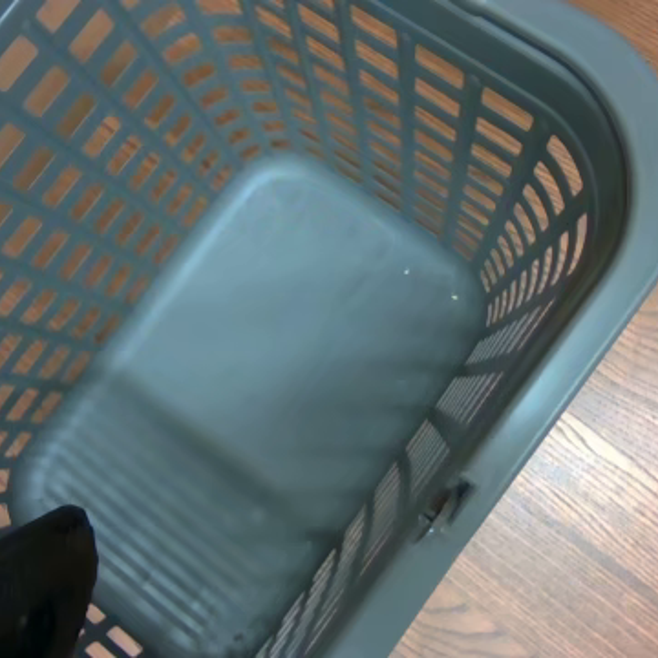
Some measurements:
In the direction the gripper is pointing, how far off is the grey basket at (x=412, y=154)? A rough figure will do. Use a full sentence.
The forward distance from the fingertips along the tool axis to the grey basket at (x=412, y=154) is 29 cm.
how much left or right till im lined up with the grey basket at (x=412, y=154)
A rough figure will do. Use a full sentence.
Lining my fingers up with the grey basket at (x=412, y=154) takes a sideways move of 1 cm to the right.
